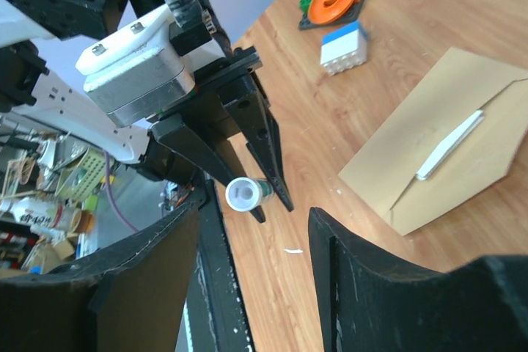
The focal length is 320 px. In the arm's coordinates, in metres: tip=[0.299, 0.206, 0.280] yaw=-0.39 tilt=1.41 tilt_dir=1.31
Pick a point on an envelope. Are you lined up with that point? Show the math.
Envelope: pixel (469, 83)
Going straight down, the gripper lands at: (414, 284)
Gap right in the picture ≈ 0.111 m
Gap up in the picture ≈ 0.212 m
Picture right, in the arm's axes = (cos(yaw), sin(yaw)) = (cos(-0.39), sin(-0.39)) = (0.925, -0.380)
Picture up, in the arm's axes = (-sin(yaw), cos(yaw)) = (0.380, 0.925)
Move = gap right · picture right + gap up · picture up = 0.111 · (0.925, -0.380) + 0.212 · (0.380, 0.925) = (0.183, 0.154) m
Target = tip + move = (0.299, 0.206) + (0.183, 0.154) = (0.482, 0.360) m
Length of the move = √(0.183² + 0.154²) = 0.239 m
Lined up (within 0.02 m)? 0.239 ≥ 0.02, so no
